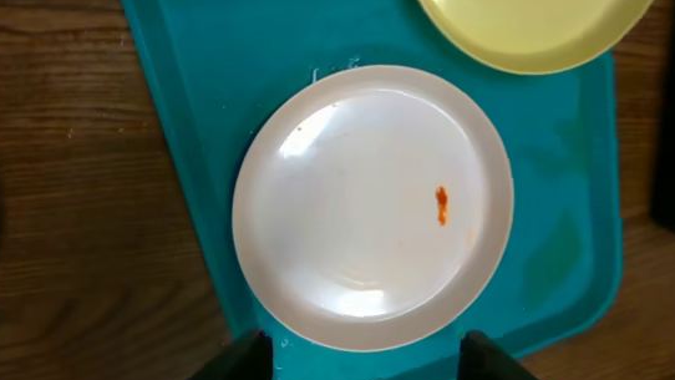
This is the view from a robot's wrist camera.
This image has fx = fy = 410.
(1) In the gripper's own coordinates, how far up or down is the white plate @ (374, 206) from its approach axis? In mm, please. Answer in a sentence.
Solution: Shift 48 millimeters down.
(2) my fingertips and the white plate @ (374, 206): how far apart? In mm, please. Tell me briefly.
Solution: About 179 millimeters straight-line.
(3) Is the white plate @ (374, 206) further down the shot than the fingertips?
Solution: No.
